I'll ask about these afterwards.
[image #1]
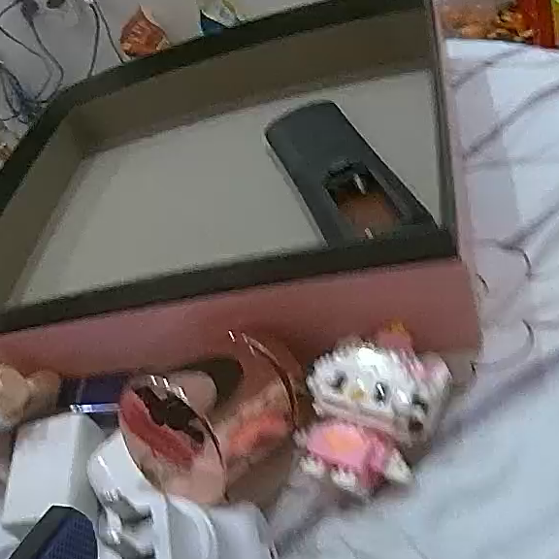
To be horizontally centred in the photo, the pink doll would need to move left.
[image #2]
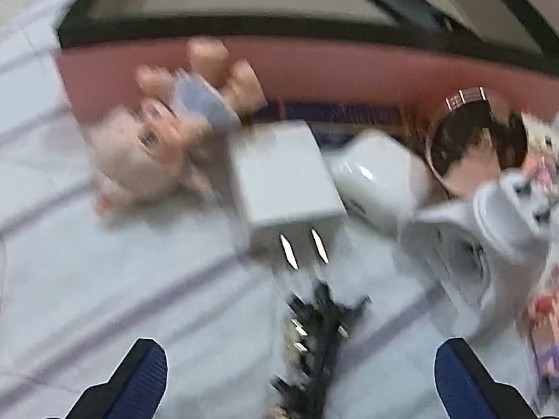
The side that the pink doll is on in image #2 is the left.
